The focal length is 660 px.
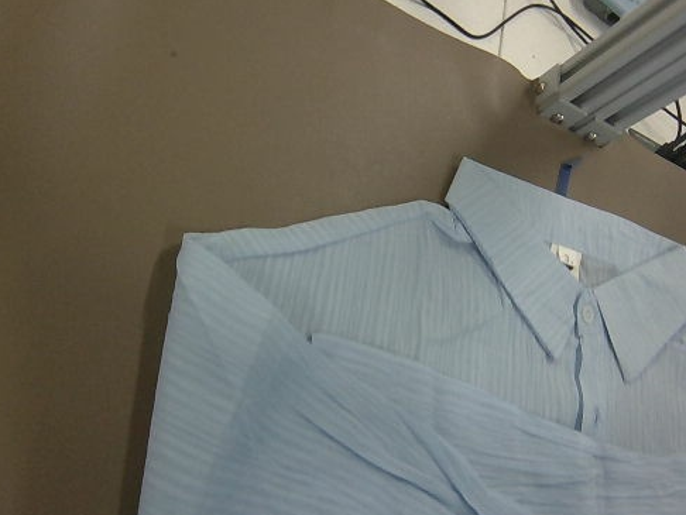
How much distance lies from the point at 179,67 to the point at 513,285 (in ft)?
0.786

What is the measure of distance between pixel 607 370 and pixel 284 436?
0.232 metres

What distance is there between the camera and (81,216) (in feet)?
1.018

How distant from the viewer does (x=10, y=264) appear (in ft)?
0.950

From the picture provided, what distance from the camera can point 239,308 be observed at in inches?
13.02

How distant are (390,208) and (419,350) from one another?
8.6cm

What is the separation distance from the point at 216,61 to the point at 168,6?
0.134ft

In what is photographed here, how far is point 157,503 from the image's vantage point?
0.938 ft

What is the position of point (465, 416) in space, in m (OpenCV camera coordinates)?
(0.068, 0.090, 0.372)

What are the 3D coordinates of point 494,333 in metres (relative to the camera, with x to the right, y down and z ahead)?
(0.092, 0.046, 0.402)

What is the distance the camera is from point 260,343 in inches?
13.03

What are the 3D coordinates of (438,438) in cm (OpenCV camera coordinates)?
(5.1, 9.8, 35.9)

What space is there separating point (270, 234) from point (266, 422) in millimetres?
98

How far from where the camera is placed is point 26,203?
0.301 metres

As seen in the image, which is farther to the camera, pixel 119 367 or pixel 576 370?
pixel 576 370

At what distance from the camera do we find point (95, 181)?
0.319m

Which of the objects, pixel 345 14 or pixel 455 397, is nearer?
pixel 455 397

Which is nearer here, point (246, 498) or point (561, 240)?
point (246, 498)

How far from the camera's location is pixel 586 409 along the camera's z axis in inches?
16.31

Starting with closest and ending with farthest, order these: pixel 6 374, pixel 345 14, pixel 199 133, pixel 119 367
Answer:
pixel 6 374 < pixel 119 367 < pixel 199 133 < pixel 345 14

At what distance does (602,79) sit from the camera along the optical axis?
0.437m

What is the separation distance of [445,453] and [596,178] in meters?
0.249

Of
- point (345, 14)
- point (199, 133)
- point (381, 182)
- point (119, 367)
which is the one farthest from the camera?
point (345, 14)
